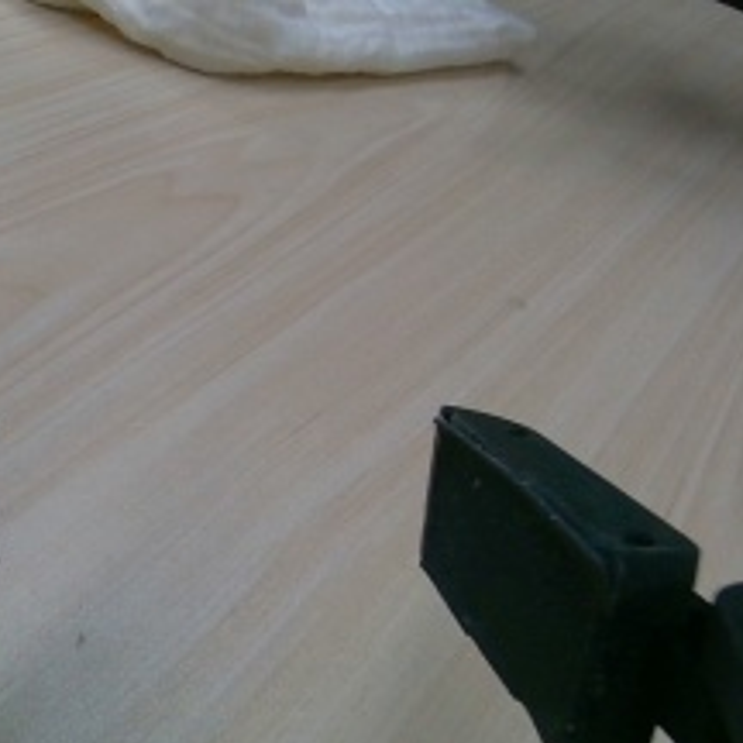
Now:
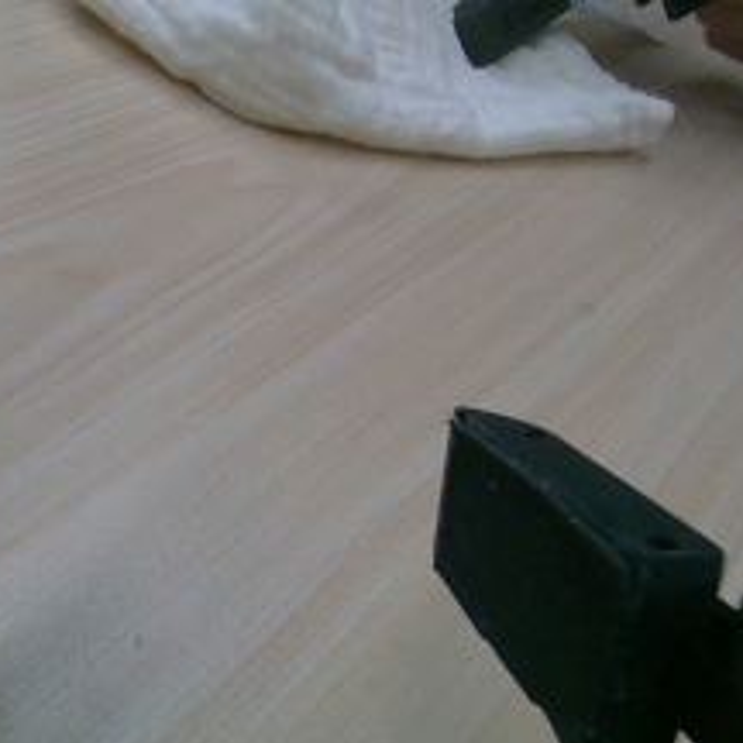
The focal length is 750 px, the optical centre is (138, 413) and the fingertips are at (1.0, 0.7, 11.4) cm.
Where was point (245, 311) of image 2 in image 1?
[187, 316]
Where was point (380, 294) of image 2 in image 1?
[318, 295]
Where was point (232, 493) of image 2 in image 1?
[173, 493]
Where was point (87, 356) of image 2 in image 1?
[31, 365]
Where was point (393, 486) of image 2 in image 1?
[332, 480]
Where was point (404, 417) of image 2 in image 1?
[342, 414]
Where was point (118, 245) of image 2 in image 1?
[62, 257]
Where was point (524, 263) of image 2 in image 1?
[458, 261]
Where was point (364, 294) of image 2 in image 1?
[303, 296]
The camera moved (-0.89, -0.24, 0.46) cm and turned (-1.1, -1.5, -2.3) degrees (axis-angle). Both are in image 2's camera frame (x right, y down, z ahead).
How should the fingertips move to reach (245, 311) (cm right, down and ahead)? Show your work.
Match in image 1: (187, 316)
Lens distortion: small
Without the rotation = (187, 316) rotated by (1.1, 1.5, 2.3) degrees = (211, 304)
Parallax in x = 211 - 245 = -34 px
Pixels from centre = 211 - 138 = 73 px
Depth = (focal length × move right - pixels from centre × move ahead) / parallax = (750 × (-0.89) - 73 × 0.46) / (-34) = (-667.5 - 33.58) / (-34) = -701.08 / (-34) = 20.6 cm
Right of the camera = (x - centre x) × depth / focal length = (245 - 138) × 20.6 / 750 = 2.9 cm
Down from the camera = (y - centre y) × depth / focal length = (311 - 413) × 20.6 / 750 = -2.8 cm
Offset = (right, down, depth) - fingertips = (2.9, -2.8, 20.6) - (1.0, 0.7, 11.4) = (1.9, -3.5, 9.2) cm
Between the fingers? no
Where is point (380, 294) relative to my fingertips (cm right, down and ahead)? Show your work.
Match in image 1: (318, 295)
Lens distortion: small
Without the rotation = (318, 295) rotated by (1.1, 1.5, 2.3) degrees = (344, 287)
Parallax in x = 344 - 380 = -36 px
Pixels from centre = 344 - 138 = 206 px
Depth = (focal length × move right - pixels from centre × move ahead) / parallax = (750 × (-0.89) - 206 × 0.46) / (-36) = (-667.5 - 94.76) / (-36) = -762.26 / (-36) = 21.2 cm
Right of the camera = (x - centre x) × depth / focal length = (380 - 138) × 21.2 / 750 = 6.8 cm
Down from the camera = (y - centre y) × depth / focal length = (294 - 413) × 21.2 / 750 = -3.4 cm
Offset = (right, down, depth) - fingertips = (6.8, -3.4, 21.2) - (1.0, 0.7, 11.4) = (5.8, -4.1, 9.8) cm
Between the fingers? no
